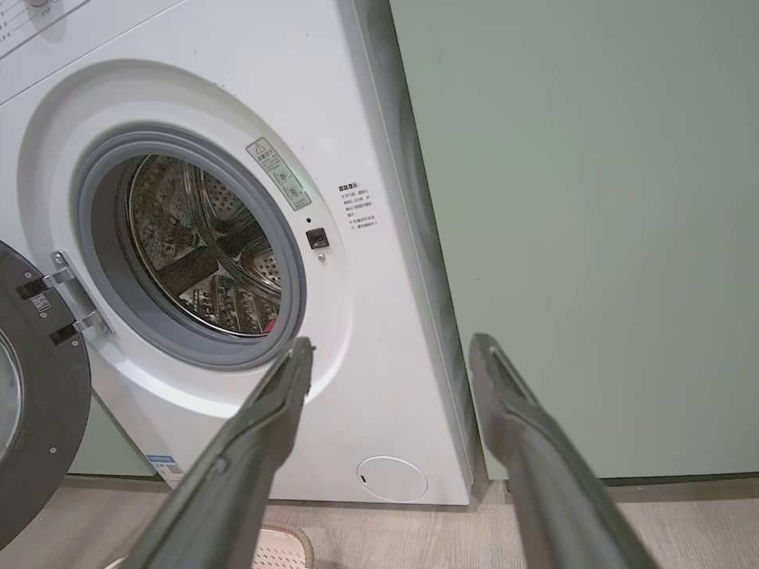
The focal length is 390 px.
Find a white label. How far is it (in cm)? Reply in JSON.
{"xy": [263, 152], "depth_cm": 41.0}
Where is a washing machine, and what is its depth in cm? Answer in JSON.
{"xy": [175, 141], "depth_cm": 41.9}
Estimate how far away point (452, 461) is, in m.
0.56
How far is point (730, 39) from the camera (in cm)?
29.1
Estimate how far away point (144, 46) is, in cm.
36.8
